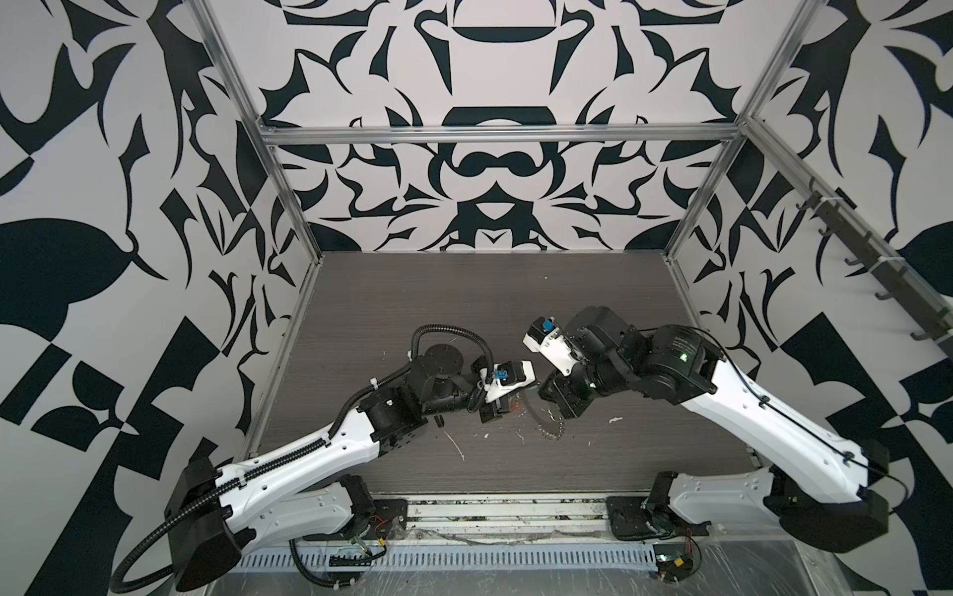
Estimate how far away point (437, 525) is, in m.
0.748
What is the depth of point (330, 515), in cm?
59.9
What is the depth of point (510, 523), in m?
0.756
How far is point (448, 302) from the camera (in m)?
1.086
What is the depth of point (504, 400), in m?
0.587
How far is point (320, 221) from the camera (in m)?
1.173
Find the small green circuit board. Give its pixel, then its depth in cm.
(668, 558), 72.9 cm
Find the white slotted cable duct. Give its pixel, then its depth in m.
(560, 556), 0.721 m
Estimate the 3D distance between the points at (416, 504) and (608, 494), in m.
0.403
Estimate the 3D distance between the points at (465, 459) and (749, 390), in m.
0.589
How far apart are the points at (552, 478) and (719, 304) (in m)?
0.664
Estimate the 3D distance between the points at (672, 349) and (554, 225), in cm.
82.2
